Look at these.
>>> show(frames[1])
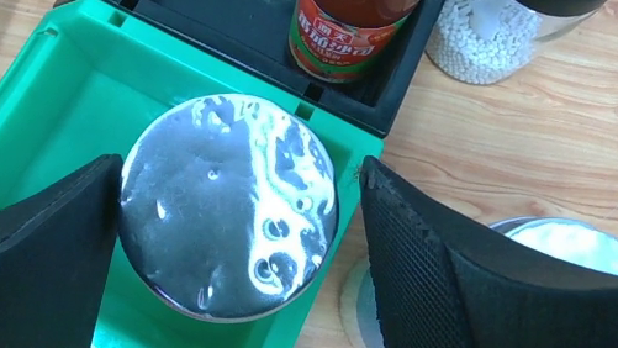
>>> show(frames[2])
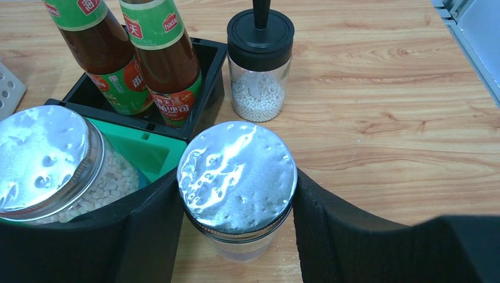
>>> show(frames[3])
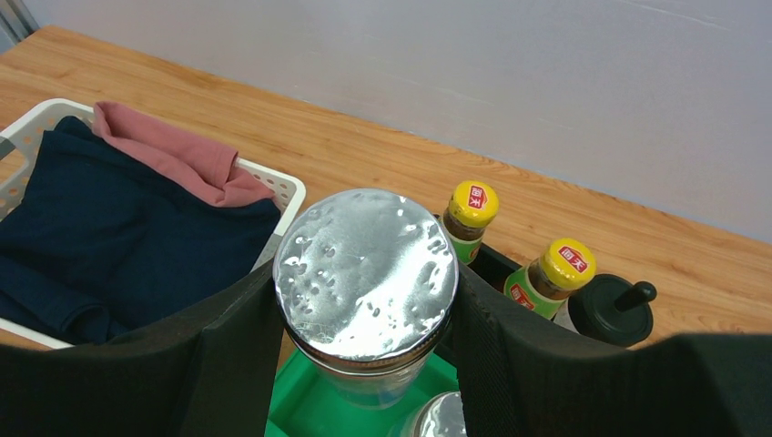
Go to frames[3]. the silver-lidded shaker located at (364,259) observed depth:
11.8cm
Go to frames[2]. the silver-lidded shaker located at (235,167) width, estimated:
5.7cm
